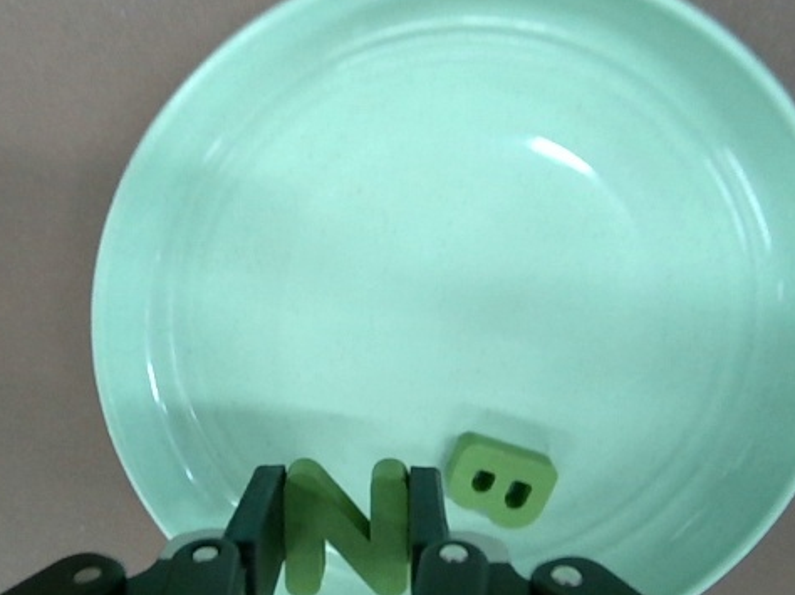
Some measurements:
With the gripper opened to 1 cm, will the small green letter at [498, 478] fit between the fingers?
no
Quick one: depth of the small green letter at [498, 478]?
about 19.2 cm
